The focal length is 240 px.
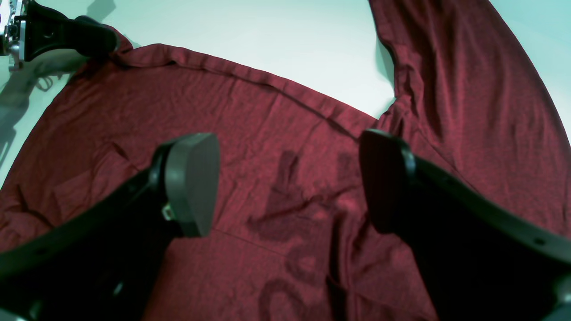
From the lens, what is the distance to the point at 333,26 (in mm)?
299

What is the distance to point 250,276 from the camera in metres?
0.235

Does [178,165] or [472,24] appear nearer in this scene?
[178,165]

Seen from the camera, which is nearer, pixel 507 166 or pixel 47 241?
pixel 47 241

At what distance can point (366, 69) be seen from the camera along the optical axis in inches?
11.06

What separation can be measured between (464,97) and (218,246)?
0.291m

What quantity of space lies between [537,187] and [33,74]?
601 millimetres

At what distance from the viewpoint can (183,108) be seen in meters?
0.288

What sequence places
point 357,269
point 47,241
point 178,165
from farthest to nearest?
point 357,269 → point 178,165 → point 47,241

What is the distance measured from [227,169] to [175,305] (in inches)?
5.56

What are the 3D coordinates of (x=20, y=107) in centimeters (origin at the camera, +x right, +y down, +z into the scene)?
(-34.5, -7.0, 31.1)

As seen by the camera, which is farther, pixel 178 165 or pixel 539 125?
pixel 539 125

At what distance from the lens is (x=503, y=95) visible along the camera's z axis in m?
0.245

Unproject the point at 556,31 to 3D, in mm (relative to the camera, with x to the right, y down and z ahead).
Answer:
(320, -153, 281)

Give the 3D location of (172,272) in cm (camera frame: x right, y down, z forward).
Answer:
(-11.3, 11.1, 24.3)

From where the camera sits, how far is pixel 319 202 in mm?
245

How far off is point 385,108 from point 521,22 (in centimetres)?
20.6

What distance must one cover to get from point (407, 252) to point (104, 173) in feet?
1.086

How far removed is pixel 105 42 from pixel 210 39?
120 mm

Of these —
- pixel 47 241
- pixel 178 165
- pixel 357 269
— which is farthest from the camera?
pixel 357 269

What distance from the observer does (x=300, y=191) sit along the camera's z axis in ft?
0.821

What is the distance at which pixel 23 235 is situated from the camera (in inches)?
10.48

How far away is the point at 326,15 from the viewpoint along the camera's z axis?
0.997ft
